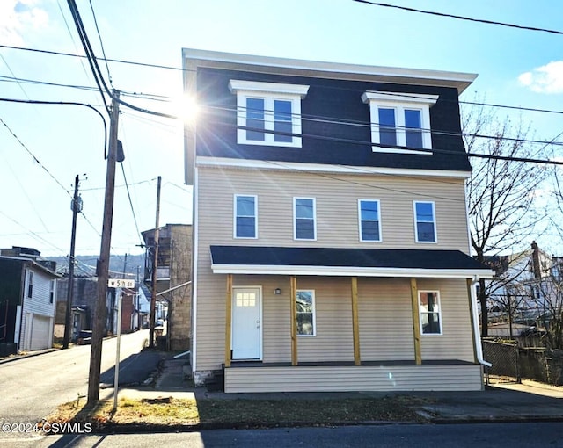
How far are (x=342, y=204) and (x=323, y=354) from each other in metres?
4.85

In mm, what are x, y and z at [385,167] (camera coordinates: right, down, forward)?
(3508, -1909, 16750)

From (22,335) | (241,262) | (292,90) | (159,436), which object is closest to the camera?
(159,436)

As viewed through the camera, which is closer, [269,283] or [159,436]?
[159,436]

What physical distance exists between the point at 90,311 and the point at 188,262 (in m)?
26.9

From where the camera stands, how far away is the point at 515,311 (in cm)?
2597

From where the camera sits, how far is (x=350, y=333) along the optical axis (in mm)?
15516

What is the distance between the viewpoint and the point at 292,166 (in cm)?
1609

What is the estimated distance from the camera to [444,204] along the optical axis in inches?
673

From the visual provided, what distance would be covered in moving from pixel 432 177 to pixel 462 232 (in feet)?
7.07

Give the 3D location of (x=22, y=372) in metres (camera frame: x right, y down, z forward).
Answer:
(-8.78, 5.05, 16.88)

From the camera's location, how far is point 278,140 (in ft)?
53.5

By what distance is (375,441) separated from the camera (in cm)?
846

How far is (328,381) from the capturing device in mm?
13672

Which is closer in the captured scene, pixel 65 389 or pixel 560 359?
pixel 65 389

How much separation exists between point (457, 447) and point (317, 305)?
25.2ft

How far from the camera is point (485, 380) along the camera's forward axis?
16984mm

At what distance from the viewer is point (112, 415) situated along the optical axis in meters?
9.38

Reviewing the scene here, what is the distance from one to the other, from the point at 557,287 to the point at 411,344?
717 cm

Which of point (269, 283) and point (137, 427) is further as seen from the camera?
point (269, 283)

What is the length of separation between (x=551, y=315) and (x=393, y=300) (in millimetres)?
8240

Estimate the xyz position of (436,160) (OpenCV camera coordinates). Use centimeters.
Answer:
(538, -221, 1723)

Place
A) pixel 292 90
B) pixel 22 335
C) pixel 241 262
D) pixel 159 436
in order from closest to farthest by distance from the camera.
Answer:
pixel 159 436
pixel 241 262
pixel 292 90
pixel 22 335
